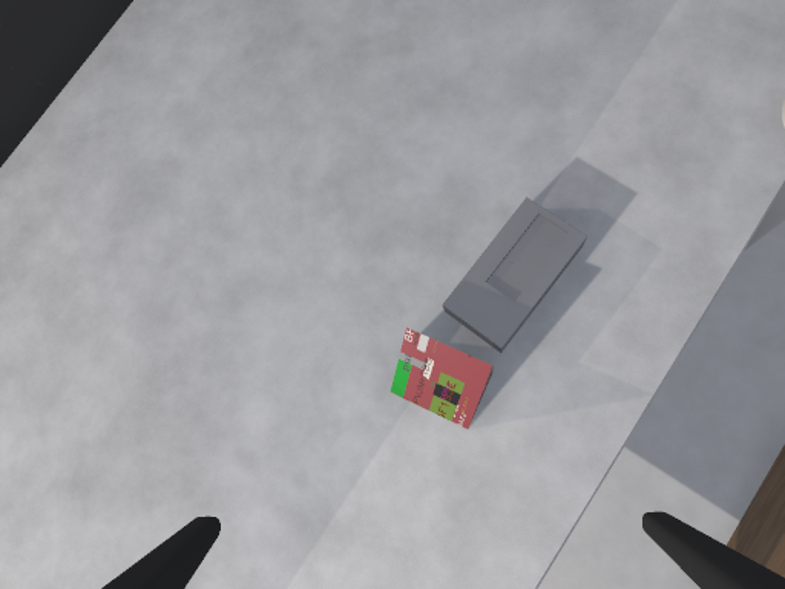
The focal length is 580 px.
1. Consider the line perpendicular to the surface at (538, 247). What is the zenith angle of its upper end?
About 0 deg
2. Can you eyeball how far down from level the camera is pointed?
About 73 deg
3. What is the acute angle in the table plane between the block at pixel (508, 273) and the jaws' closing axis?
About 51 deg
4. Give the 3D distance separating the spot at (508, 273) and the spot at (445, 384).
About 112 millimeters
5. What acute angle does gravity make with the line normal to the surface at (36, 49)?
About 90 deg
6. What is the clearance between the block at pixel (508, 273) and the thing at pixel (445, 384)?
About 19 millimeters
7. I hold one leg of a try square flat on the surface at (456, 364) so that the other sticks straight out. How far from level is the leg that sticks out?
About 44 deg
